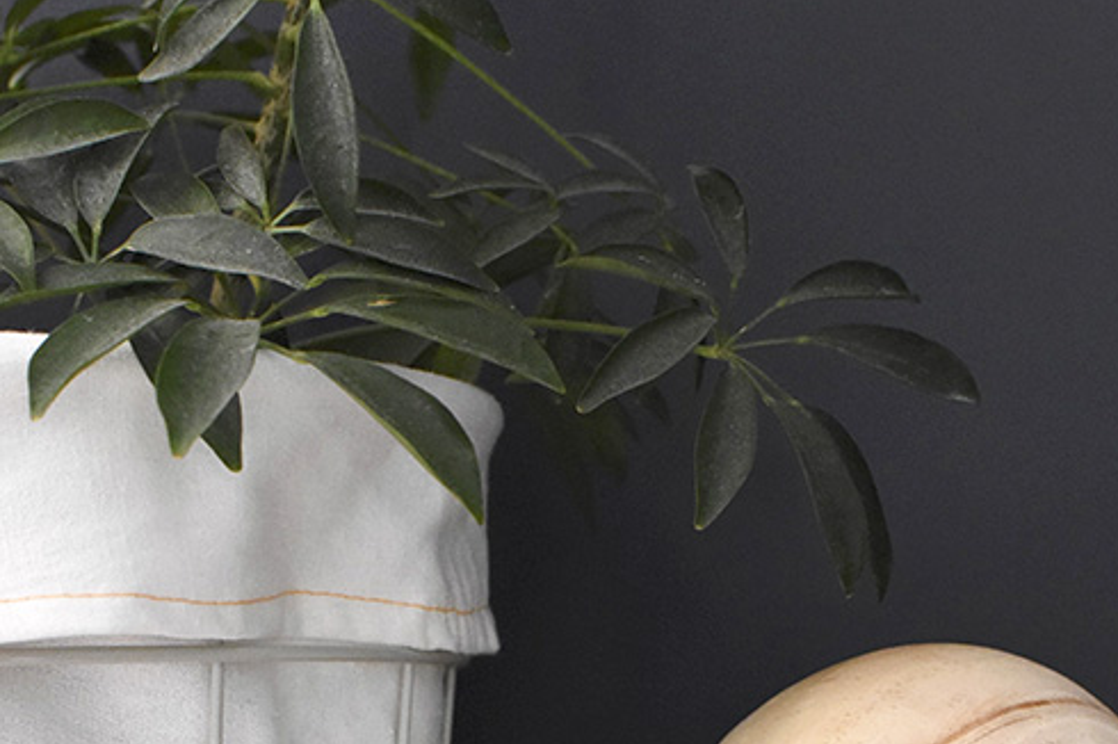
Depth reading at the green leaf at <325, 119>? Use a full sentence.
=> Relative to the camera, the green leaf at <325, 119> sits at a depth of 51.6 cm.
Is the separation between the surface at <1084, 544> and the camera under 200 cm? Return a boolean.
=> True
I need the actual distance from the green leaf at <325, 119> to the surface at <1059, 42>, not the on-screen one. Use a full sentence.
=> The vector from the green leaf at <325, 119> to the surface at <1059, 42> has a length of 27.1 cm.
Which object has the greater depth, the surface at <1059, 42> or the surface at <133, 478>? Use a full sentence.
=> Of the pair the surface at <1059, 42> and the surface at <133, 478>, the one farther out is the surface at <1059, 42>.
what is distance of the surface at <655, 487> to the camera
Use a full sentence.
=> The image puts the surface at <655, 487> at a depth of 71.3 cm.
Checking: how far is the surface at <133, 478> from the surface at <655, 487>? Use a full sentence.
=> In the real scene, the surface at <133, 478> and the surface at <655, 487> are separated by 21.8 cm, point to point.
